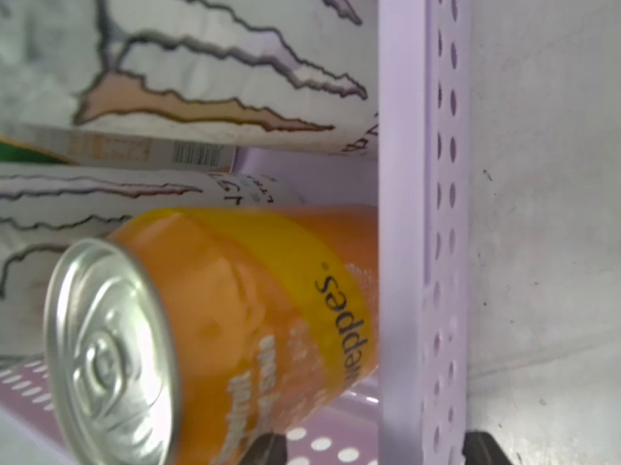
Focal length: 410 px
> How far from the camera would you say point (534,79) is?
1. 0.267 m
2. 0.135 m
2
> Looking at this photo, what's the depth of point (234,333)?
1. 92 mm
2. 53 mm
1
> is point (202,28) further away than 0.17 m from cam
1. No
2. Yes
1
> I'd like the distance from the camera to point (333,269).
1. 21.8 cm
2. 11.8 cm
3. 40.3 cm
2
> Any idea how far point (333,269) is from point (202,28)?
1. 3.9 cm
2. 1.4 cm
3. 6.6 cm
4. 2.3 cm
3
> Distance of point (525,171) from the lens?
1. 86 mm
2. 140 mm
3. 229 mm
2
